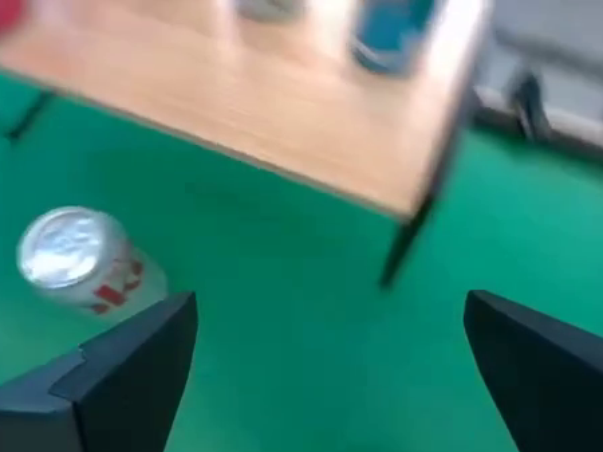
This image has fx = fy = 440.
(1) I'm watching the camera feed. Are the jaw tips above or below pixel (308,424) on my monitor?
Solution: above
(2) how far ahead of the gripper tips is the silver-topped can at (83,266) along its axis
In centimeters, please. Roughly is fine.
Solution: 15 cm
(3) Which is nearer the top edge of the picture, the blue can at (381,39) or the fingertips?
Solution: the blue can at (381,39)
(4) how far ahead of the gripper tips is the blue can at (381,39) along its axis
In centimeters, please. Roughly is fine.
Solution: 20 cm
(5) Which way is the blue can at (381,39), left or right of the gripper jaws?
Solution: right
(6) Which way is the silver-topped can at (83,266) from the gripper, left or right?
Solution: left
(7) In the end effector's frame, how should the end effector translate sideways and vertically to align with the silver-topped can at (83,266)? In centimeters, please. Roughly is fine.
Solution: 14 cm left, then 5 cm down
